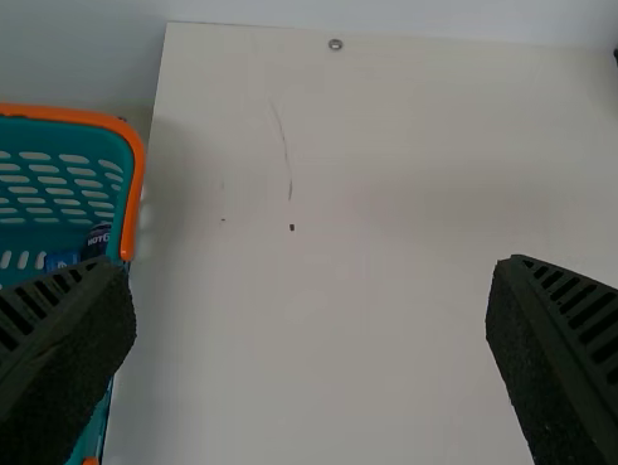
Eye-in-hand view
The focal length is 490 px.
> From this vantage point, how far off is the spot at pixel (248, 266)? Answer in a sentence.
The depth of the spot at pixel (248, 266) is 0.406 metres.
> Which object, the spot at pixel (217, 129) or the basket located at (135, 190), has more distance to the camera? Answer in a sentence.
Between the basket located at (135, 190) and the spot at pixel (217, 129), the one that lies farther from the camera is the spot at pixel (217, 129).
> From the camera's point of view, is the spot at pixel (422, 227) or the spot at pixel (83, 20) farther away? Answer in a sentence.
In this photo, of the spot at pixel (83, 20) and the spot at pixel (422, 227), the more distant one is the spot at pixel (83, 20).
